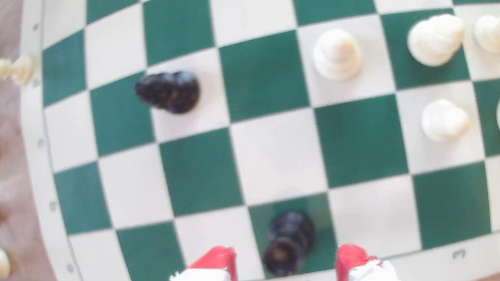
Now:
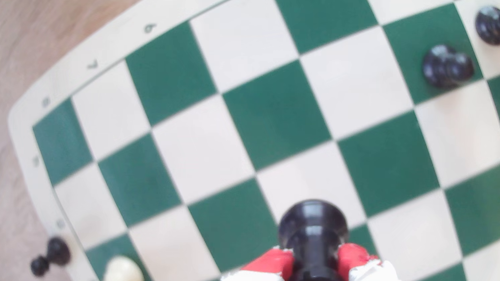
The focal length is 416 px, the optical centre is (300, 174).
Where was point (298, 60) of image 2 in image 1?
out of view
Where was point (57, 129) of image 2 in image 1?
out of view
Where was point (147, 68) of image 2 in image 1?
out of view
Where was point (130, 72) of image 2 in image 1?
out of view
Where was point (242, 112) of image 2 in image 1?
out of view
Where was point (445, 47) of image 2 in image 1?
out of view
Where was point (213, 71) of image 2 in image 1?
out of view
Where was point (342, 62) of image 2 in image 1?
out of view
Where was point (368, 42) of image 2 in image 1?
out of view
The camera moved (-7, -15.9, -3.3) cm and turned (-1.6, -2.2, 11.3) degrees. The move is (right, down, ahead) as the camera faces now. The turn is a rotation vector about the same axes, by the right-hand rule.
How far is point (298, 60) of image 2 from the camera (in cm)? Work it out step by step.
In image 1: out of view, so can't triangulate
Estimated depth ≈ 17.1 cm
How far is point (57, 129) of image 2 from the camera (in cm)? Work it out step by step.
In image 1: out of view, so can't triangulate
Estimated depth ≈ 18.6 cm
